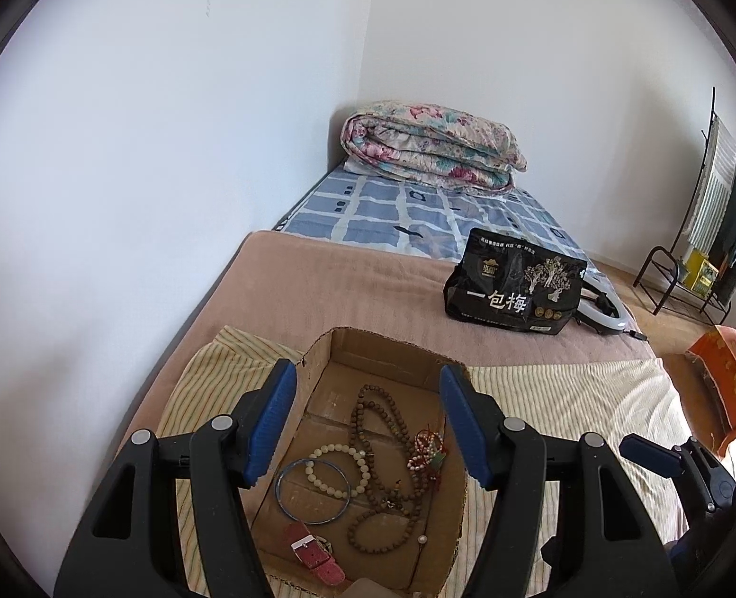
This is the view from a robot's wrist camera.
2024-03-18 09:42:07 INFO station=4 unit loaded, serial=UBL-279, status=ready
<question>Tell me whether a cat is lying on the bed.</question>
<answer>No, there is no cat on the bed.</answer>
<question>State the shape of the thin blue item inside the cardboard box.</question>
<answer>A round ring</answer>
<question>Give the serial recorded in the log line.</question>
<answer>The serial recorded is UBL-279.</answer>
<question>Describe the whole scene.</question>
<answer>A bed with several covers stands against white walls, with a folded floral quilt at its far end and a black bag partway along. In front, a cardboard box holds beaded jewellery, a blue ring and a red strap with a buckle. Black gripper parts with blue pads reach in from the bottom, and a metal rack stands on the right.</answer>
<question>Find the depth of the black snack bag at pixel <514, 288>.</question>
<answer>0.427 m.</answer>
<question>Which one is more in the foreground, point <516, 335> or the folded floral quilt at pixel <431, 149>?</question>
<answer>Point <516, 335>.</answer>
